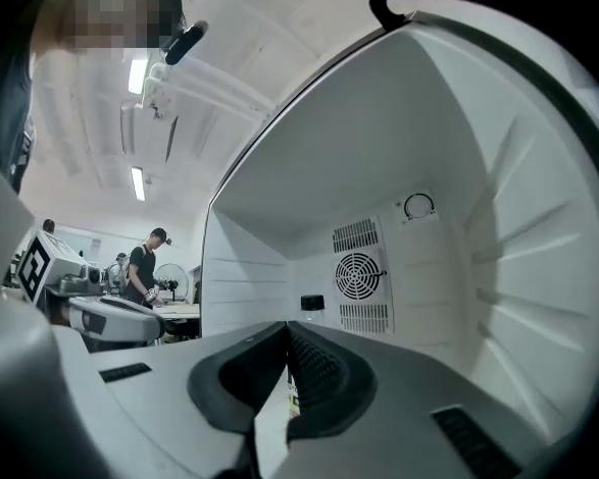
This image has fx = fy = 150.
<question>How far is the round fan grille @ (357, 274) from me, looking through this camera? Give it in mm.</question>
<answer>260</answer>
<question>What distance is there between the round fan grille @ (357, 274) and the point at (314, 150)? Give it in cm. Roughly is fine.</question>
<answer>21</answer>
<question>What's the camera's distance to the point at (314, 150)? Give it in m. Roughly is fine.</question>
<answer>0.17</answer>
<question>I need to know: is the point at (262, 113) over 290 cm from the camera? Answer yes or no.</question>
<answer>No.</answer>
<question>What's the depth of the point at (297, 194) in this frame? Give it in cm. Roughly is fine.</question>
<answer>25</answer>
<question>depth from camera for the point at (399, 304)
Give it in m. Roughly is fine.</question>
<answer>0.21</answer>
